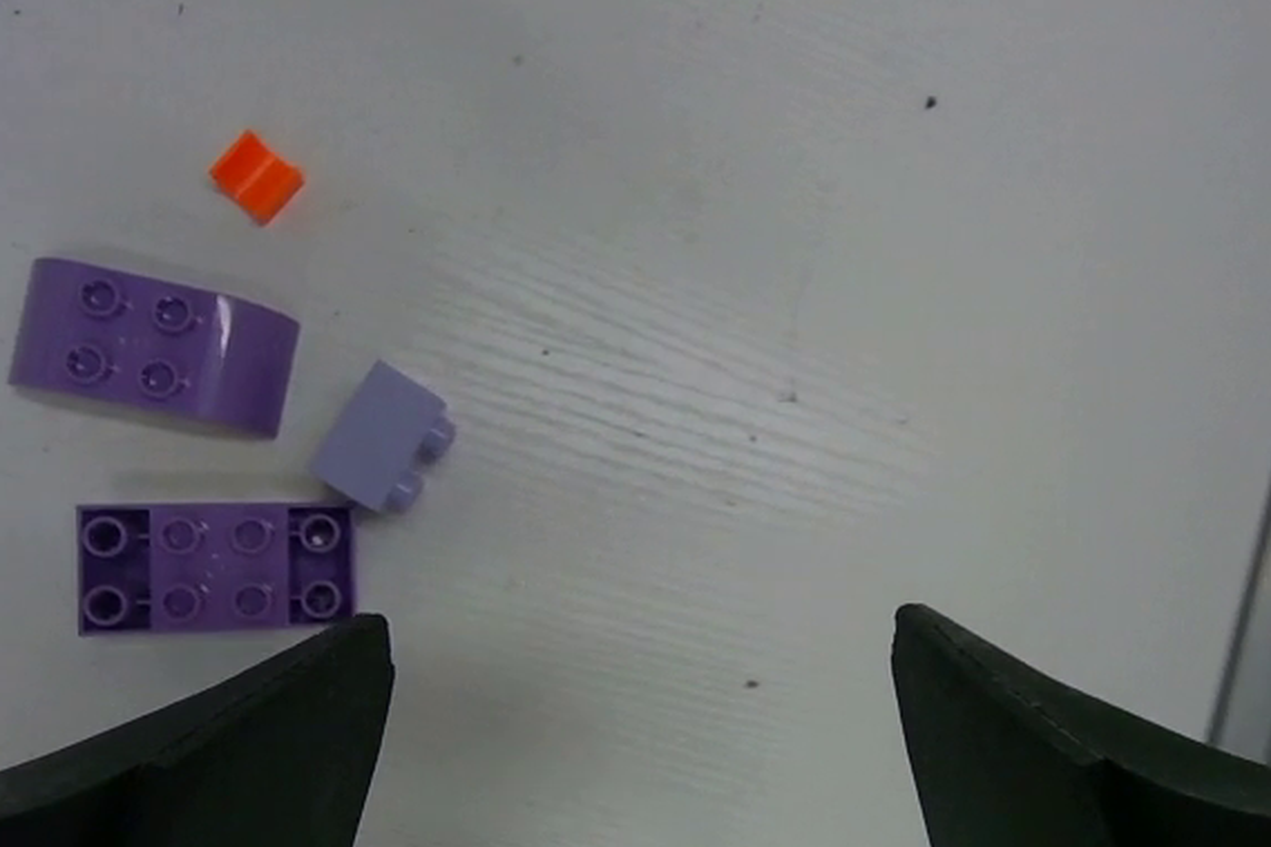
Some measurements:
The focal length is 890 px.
### Would a gripper nudging the small purple brick near column 392, row 425 straight to the image's vertical midline push it right or left?
right

### After exchanging the two side halves of this picture, would the left half contain the small purple brick near column 392, row 425?
no

### Say the larger purple brick near column 110, row 336 is blown rightward. Does it drift toward the middle or the edge of the image?
the middle

